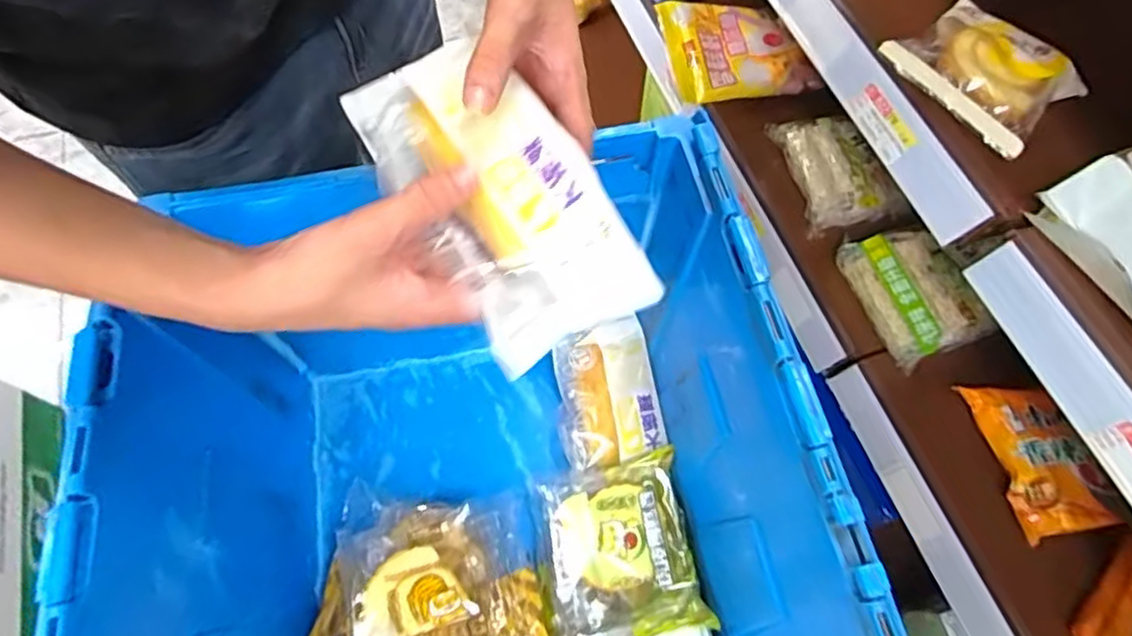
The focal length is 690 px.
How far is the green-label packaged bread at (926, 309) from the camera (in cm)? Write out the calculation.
Endpoints: (878, 234), (948, 351)
True span ≈ 14.4 cm
Span in the image = √((948 − 878)² + (351 − 234)²) = 136 px
Distance from the camera = focal length × true span / span in the image = 690 × 14.4 / 136 = 73.1 cm
